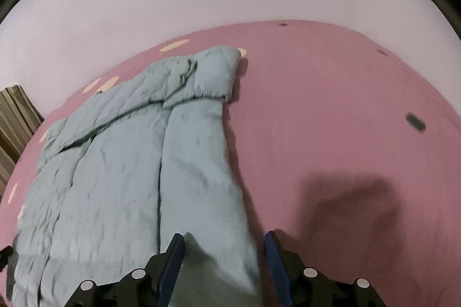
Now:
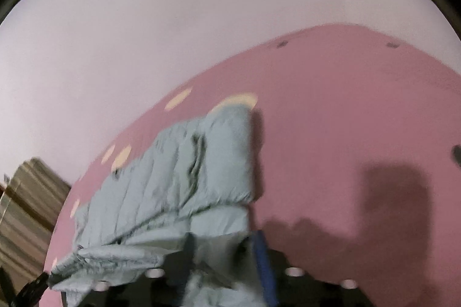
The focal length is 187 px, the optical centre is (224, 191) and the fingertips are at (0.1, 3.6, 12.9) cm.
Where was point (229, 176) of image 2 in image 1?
[214, 80]
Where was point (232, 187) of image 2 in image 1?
[214, 87]
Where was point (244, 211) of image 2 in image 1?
[220, 104]
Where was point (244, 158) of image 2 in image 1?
[228, 73]
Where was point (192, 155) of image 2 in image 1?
[185, 69]
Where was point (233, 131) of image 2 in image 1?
[223, 60]
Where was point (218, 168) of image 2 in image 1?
[206, 76]
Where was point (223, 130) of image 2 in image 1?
[215, 58]
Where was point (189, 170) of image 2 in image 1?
[181, 75]
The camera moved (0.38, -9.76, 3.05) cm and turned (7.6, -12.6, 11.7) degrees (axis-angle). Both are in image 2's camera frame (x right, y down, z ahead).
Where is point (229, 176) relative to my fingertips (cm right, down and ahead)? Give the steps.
Same point in image 1: (214, 80)
Lens distortion: too large to triangulate
Depth ~ 20.1 cm
Right of the camera = (x - centre x) * depth / focal length = (229 - 224) * 20.1 / 187 = 0.5 cm
Down from the camera = (y - centre y) * depth / focal length = (176 - 191) * 20.1 / 187 = -1.6 cm
Offset = (right, down, depth) - fingertips = (0.5, -1.6, 20.1) - (0.1, 3.6, 12.9) = (0.4, -5.2, 7.2) cm
Would closing now pinch that exact spot? no
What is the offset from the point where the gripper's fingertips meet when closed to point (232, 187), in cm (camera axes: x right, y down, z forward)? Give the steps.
Same point in image 1: (214, 87)
Lens distortion: too large to triangulate
Depth ~ 19.8 cm
Right of the camera = (x - centre x) * depth / focal length = (232 - 224) * 19.8 / 187 = 0.8 cm
Down from the camera = (y - centre y) * depth / focal length = (187 - 191) * 19.8 / 187 = -0.4 cm
Offset = (right, down, depth) - fingertips = (0.8, -0.4, 19.8) - (0.1, 3.6, 12.9) = (0.7, -4.0, 6.9) cm
Would closing now pinch that exact spot? no
